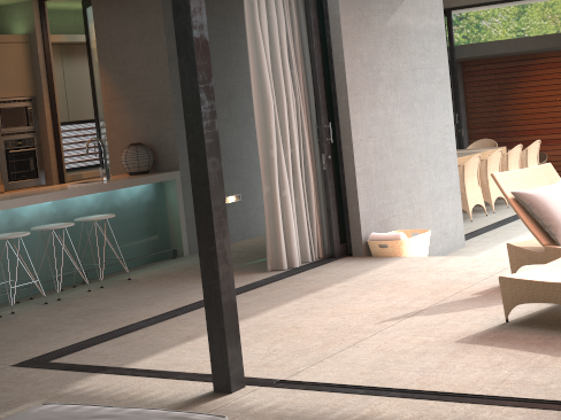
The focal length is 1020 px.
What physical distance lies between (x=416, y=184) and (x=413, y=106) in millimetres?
816

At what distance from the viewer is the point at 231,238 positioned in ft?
37.5

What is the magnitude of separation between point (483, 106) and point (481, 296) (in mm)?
15650

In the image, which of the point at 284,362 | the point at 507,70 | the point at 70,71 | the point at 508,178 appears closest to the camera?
the point at 284,362

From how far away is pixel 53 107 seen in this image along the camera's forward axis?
11.9 metres

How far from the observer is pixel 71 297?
355 inches

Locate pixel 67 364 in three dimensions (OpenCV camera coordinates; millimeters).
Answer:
(-1323, 960, 6533)

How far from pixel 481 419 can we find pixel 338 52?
5460mm

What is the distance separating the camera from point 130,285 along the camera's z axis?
30.6 feet

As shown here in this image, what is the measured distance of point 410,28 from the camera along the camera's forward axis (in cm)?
1048

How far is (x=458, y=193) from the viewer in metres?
11.3

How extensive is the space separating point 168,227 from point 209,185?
18.4 ft

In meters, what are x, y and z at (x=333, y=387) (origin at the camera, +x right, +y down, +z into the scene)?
(0.28, 0.92, 5.35)

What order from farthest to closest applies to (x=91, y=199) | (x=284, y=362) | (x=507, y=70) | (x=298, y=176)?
(x=507, y=70), (x=91, y=199), (x=298, y=176), (x=284, y=362)

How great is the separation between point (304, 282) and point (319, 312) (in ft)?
4.16

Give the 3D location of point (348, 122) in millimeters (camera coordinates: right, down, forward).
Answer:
(643, -826, 9481)

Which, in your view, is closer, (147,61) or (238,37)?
(147,61)

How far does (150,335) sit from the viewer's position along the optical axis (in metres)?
7.21

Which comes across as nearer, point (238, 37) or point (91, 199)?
point (91, 199)

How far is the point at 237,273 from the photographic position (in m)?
9.31

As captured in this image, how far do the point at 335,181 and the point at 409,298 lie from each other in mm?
2428

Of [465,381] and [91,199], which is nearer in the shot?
[465,381]

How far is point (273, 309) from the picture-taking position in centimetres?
763
